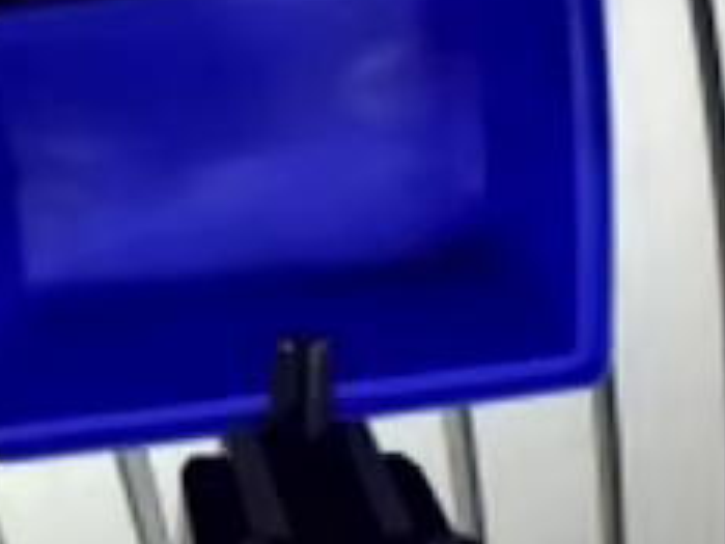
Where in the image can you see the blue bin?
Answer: [250, 156]
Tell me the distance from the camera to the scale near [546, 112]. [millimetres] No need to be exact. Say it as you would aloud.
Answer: Not visible.
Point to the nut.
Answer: Not in view.
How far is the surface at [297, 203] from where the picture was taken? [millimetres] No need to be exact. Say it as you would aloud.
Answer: Three hundred thirty-seven millimetres.
